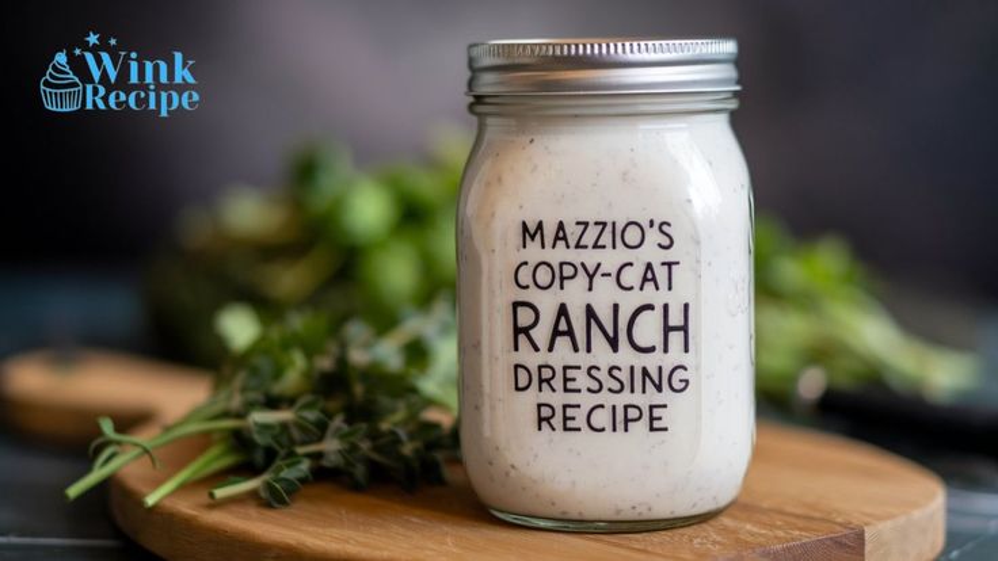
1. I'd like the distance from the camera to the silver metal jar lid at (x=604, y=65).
~56.6 cm
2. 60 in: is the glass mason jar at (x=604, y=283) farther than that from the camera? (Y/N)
N
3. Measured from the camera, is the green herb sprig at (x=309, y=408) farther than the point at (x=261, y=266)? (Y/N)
N
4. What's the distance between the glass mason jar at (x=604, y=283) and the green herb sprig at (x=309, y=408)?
~10.2 cm
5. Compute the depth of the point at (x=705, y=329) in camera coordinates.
~57.7 cm
